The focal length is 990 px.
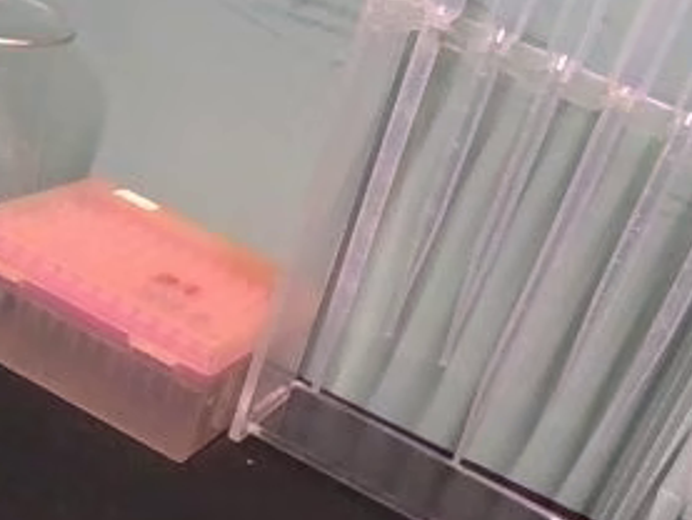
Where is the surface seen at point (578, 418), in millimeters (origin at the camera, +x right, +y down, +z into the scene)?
(100, 68, 411)

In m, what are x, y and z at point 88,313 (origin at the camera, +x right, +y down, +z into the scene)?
(-0.094, 0.021, 0.374)

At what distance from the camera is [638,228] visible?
1.234 feet

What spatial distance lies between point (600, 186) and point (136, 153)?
0.699 ft

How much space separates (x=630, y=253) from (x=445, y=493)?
126 millimetres

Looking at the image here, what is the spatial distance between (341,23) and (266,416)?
16.4 cm

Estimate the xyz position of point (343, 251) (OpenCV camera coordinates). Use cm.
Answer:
(0.0, -0.3, 42.6)

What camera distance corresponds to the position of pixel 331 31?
0.413 meters

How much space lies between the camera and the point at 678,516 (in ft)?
1.095

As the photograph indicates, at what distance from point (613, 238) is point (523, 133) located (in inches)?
2.15

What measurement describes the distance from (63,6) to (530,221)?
0.229m

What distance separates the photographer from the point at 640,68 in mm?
359

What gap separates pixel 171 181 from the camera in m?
0.463

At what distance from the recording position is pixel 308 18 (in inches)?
16.37

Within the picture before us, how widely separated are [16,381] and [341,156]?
15.6cm

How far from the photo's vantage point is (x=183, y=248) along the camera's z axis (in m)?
0.420

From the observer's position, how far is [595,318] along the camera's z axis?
0.395 metres

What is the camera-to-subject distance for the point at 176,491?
1.188ft
